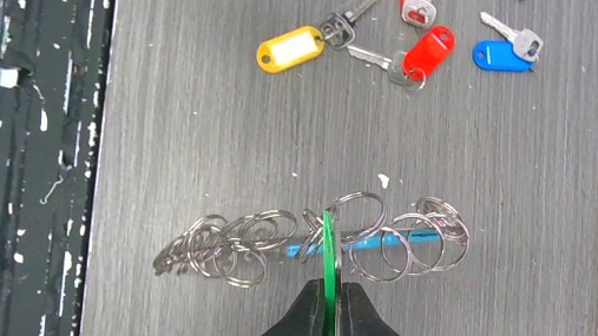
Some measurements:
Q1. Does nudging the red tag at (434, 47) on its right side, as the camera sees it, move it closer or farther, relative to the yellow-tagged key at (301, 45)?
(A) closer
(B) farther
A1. (A) closer

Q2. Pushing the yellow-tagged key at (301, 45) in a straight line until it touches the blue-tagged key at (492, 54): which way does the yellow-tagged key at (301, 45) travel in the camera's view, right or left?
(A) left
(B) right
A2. (B) right

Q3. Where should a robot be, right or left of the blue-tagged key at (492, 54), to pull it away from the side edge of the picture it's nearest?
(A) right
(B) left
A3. (B) left

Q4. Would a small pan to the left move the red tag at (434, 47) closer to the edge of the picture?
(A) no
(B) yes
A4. (B) yes

